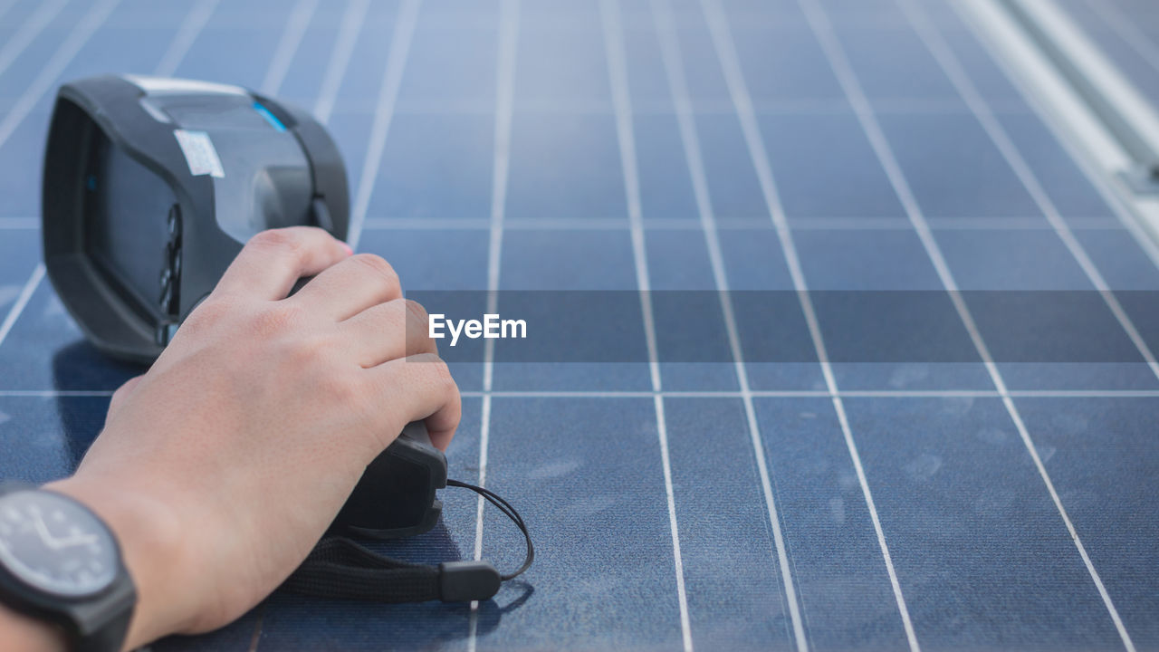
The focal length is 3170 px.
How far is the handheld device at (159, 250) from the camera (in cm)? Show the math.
Opposite edges: (176, 79), (330, 534)
Actual span ≈ 20.4 cm
Span in the image = √((330 − 176)² + (534 − 79)²) = 480 px
Distance = focal length × actual span ÷ span in the image = 3170 × 20.4 ÷ 480 = 134.7 cm
